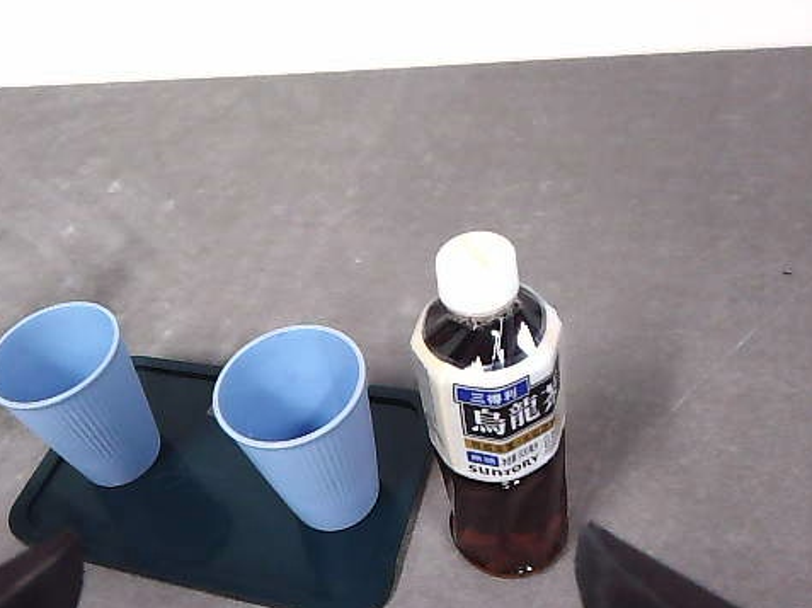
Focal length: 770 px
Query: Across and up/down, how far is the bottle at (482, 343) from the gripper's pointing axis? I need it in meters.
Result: Go 0.060 m to the right and 0.028 m down.
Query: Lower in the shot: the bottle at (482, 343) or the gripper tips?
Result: In the shot, the gripper tips appear lower than the bottle at (482, 343).
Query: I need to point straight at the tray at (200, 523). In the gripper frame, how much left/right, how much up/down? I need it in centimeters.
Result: The alignment correction needed for the tray at (200, 523) in the gripper frame is 8.1 cm to the left and 19.3 cm down.
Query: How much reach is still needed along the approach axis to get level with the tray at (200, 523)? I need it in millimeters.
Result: 309 mm or so.
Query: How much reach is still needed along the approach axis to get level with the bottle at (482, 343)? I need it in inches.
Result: I'd say 7.1 in.
